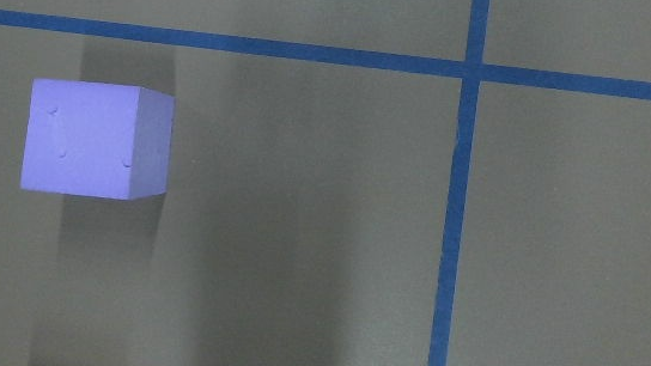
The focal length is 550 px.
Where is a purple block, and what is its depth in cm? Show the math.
Location: (97, 136)
Edges: (28, 132), (168, 147)
Size in pixels = √((168 − 28)² + (147 − 132)²) = 141 px
Physical size ≈ 8.0 cm
Distance from the camera = focal length × physical size / size in pixels = 550 × 8.0 / 141 = 31.2 cm
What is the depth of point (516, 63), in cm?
33.1
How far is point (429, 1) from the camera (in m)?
0.34
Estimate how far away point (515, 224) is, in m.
0.32
